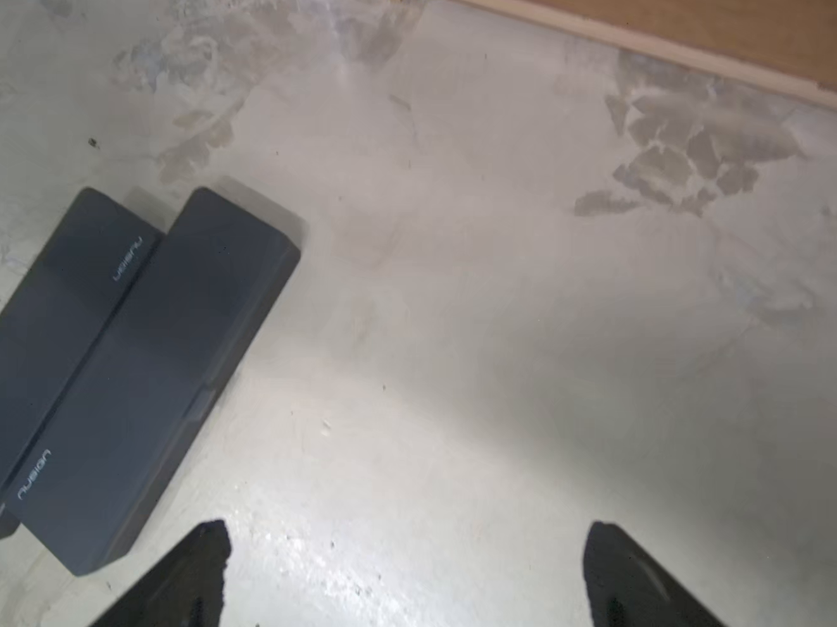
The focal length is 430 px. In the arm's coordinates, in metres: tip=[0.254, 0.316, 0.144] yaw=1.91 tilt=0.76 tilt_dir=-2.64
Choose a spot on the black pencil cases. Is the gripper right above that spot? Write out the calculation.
Black pencil cases: at (100, 378)
Spot straight below the gripper: (444, 490)
Error right in the picture ≈ -0.191 m
Error up in the picture ≈ 0.051 m
Picture right, in the arm's axes = (cos(yaw), sin(yaw)) = (cos(1.91), sin(1.91)) = (-0.333, 0.943)
Picture up, in the arm's axes = (-sin(yaw), cos(yaw)) = (-0.943, -0.333)
Move = error right * picture right + error up * picture up = -0.191 * (-0.333, 0.943) + 0.051 * (-0.943, -0.333) = (0.016, -0.197) m
Goal = tip + move = (0.254, 0.316) + (0.016, -0.197) = (0.270, 0.119) m
Length of the move = sqrt(0.016^2 + (-0.197)^2) = 0.198 m
Lined up (within 0.02 m)? 0.198 >= 0.02, so no
